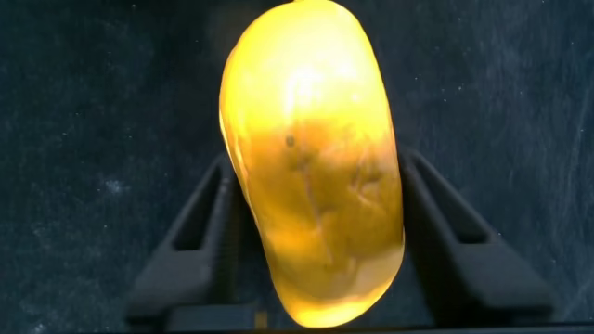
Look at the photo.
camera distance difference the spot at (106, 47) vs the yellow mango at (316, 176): 0.028 m
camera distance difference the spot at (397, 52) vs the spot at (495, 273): 0.092 m
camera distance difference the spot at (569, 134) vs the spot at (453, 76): 0.047 m
